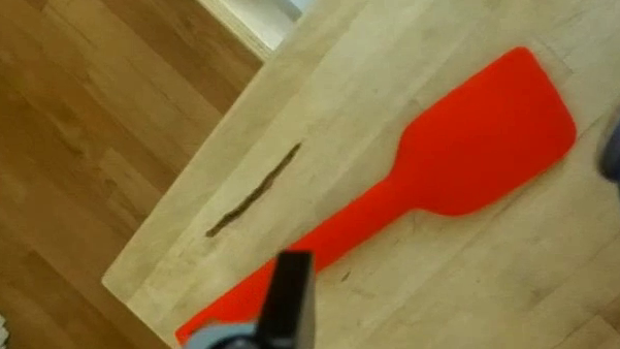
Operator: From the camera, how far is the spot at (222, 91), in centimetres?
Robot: 143 centimetres
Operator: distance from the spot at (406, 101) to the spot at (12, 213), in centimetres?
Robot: 151 centimetres
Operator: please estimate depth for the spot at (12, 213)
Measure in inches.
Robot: 67 inches
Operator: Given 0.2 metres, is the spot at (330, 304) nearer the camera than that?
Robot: no
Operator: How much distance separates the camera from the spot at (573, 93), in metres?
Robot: 0.34 metres
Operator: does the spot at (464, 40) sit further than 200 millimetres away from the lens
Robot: yes
